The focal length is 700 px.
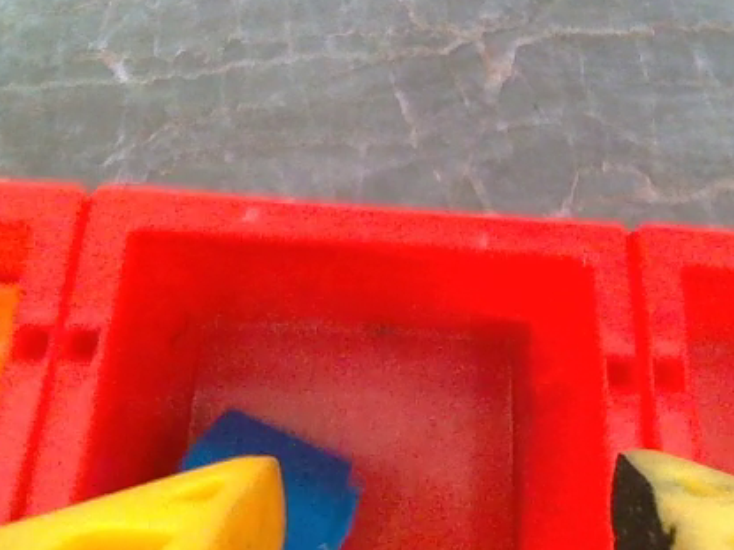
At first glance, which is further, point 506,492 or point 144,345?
point 506,492

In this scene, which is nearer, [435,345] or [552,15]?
[435,345]

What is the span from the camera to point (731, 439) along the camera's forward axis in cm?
21.7

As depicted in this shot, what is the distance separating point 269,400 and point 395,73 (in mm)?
125

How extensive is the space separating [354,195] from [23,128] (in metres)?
0.115

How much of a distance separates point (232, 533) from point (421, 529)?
135mm

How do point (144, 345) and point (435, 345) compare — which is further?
point (435, 345)

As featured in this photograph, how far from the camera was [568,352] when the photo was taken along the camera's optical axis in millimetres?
165

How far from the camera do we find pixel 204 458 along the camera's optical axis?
17.8cm

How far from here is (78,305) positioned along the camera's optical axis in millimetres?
145

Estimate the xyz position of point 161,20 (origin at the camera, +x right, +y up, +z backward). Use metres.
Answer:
(-0.075, 0.094, -0.258)

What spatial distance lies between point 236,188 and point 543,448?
0.430 ft

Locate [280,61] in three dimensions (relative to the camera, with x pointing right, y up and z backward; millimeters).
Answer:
(-31, 79, -254)

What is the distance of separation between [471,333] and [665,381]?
8.0 cm

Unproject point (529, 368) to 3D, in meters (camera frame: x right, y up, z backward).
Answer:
(0.047, -0.027, -0.197)

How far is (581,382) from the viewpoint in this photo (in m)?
0.156

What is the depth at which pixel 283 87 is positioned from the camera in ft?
0.824

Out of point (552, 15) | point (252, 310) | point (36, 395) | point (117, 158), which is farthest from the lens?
point (552, 15)

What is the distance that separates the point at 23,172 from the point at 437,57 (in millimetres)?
149

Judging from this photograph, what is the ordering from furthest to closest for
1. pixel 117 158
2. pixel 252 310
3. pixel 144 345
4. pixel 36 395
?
1. pixel 117 158
2. pixel 252 310
3. pixel 144 345
4. pixel 36 395

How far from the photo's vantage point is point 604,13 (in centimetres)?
26.6

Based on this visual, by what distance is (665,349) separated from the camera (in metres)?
0.145

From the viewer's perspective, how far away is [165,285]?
0.551ft
